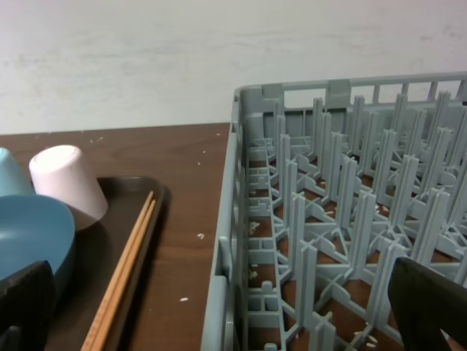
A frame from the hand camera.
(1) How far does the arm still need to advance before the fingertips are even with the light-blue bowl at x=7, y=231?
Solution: Something like 22.5 cm.
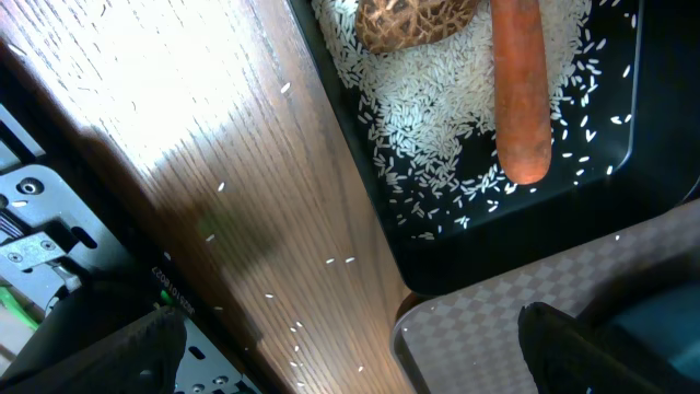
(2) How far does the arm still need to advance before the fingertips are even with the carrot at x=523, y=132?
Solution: Something like 11.4 cm.
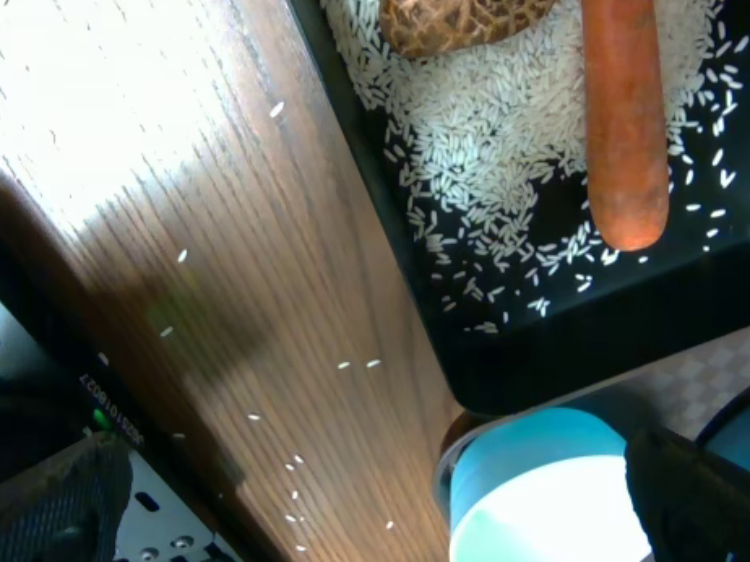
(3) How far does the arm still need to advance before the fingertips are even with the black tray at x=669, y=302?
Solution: Something like 14.0 cm.
